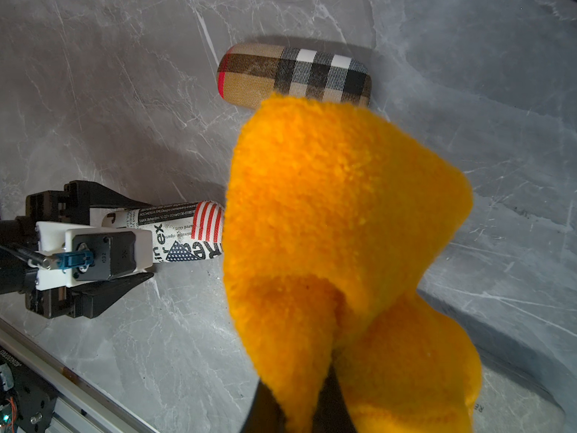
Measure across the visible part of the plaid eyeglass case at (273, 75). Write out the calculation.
Actual size ~ 15.4 cm
Endpoints: (218, 75), (369, 75)
Size in pixels = 369 - 218 = 151 px
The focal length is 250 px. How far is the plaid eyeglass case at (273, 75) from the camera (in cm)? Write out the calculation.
Distance from the camera = focal length * actual size / size in pixels = 250 * 15.4 / 151 = 25.5 cm
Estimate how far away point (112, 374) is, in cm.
33.3
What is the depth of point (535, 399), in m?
0.190
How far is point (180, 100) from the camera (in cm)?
31.1
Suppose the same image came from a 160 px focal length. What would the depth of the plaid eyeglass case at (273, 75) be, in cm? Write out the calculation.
Distance from the camera = focal length * actual size / size in pixels = 160 * 15.4 / 151 = 16.3 cm
